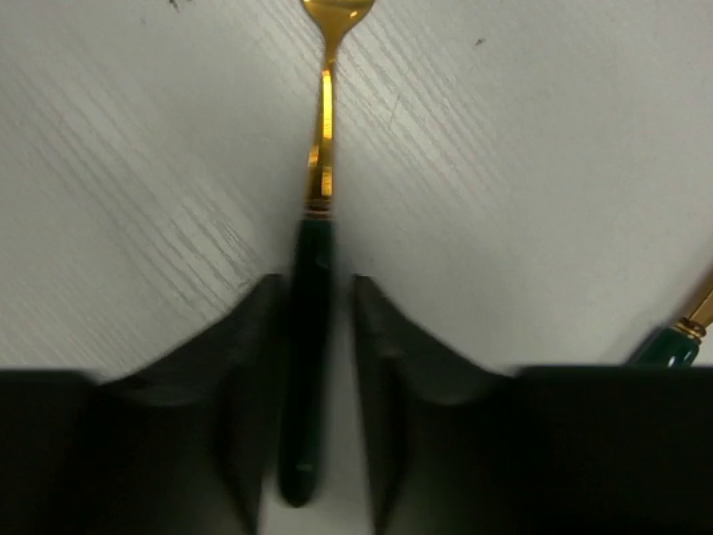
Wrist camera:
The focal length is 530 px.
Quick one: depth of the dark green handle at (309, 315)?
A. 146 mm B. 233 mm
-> A
